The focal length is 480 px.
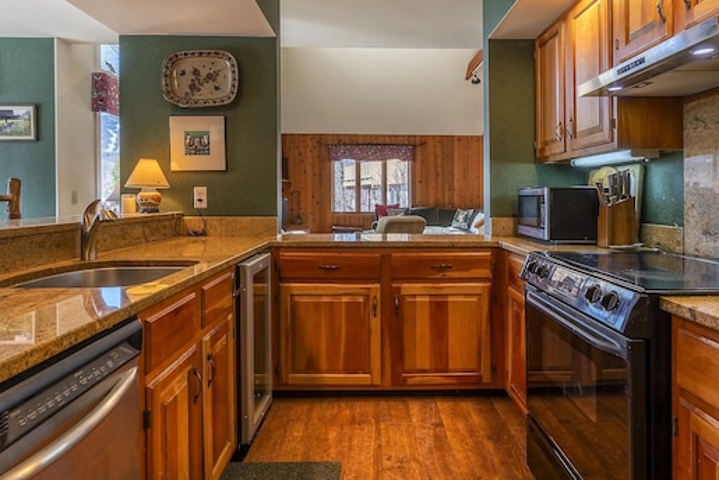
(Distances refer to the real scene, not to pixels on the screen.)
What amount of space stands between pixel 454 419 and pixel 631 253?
1123 millimetres

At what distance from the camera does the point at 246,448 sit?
2079 millimetres

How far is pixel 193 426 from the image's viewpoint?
142 centimetres

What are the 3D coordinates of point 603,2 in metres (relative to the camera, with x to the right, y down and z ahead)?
(1.06, -1.04, 2.07)

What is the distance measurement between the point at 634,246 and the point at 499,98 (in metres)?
1.18

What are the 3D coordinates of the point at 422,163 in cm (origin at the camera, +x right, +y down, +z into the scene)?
(112, -138, 860)

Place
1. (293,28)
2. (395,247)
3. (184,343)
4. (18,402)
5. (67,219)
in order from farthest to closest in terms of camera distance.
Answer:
(293,28) → (395,247) → (67,219) → (184,343) → (18,402)

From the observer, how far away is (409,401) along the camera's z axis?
2590 millimetres

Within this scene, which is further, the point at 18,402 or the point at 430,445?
the point at 430,445

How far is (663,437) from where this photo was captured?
1177 millimetres

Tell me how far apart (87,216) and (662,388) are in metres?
1.84

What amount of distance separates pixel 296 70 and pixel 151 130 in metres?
4.22

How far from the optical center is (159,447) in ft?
3.85

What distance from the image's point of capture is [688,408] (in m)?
1.10

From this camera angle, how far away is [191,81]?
9.34 feet

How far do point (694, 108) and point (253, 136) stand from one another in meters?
2.23

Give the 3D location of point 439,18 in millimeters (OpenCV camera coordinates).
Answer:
(577, -1613, 3438)

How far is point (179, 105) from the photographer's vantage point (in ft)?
9.30

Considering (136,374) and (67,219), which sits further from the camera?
(67,219)

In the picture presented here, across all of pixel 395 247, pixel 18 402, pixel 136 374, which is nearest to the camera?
pixel 18 402

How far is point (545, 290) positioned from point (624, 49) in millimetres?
1054

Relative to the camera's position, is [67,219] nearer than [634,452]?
No

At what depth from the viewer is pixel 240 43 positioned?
287 cm
